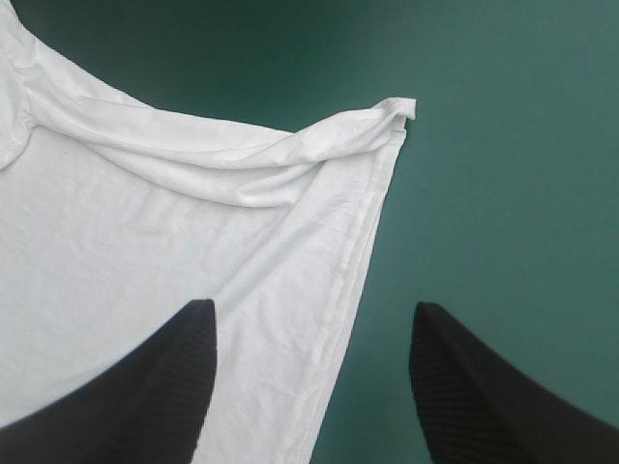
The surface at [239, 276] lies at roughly 41.5 centimeters from the camera.
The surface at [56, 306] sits 41.7 centimeters from the camera.
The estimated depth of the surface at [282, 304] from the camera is 40.6 centimeters.
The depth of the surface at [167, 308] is 41.0 centimeters.
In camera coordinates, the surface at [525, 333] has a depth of 38.2 centimeters.
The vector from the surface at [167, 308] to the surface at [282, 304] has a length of 9.9 centimeters.
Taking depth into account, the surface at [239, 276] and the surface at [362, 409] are 14.6 centimeters apart.
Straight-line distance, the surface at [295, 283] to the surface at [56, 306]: 20.8 centimeters.
